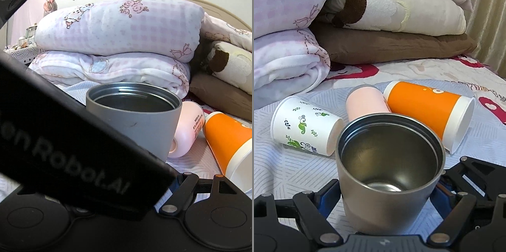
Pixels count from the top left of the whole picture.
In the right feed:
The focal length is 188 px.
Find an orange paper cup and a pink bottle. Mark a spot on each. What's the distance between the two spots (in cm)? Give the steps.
Orange paper cup: at (429, 110), depth ≈ 25.0 cm
Pink bottle: at (366, 104), depth ≈ 24.4 cm
Gap across the image ≈ 8.6 cm
Depth gap = 25.0 − 24.4 = 0.6 cm
Straight-line distance = √(gap across the image² + depth gap²) = √(8.6² + 0.6²) = 8.6 cm
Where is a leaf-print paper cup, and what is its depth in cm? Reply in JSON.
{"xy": [306, 126], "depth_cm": 20.9}
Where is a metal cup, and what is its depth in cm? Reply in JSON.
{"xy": [390, 171], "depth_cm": 15.6}
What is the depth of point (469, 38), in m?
0.664
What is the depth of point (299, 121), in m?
0.209
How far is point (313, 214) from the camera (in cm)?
7.4
